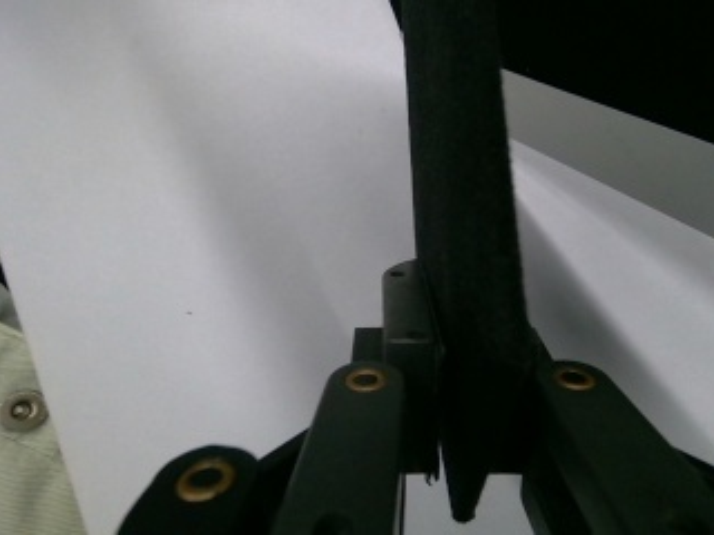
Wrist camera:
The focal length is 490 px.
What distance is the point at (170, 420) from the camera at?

0.154 m.

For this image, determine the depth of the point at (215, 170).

0.190 m.

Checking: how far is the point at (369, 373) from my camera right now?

0.073 m.

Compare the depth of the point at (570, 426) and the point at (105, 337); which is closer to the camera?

The point at (570, 426).

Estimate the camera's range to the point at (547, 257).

0.158 m.

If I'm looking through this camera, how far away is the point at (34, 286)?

0.181 m.

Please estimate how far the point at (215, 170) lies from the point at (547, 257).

0.127 m.

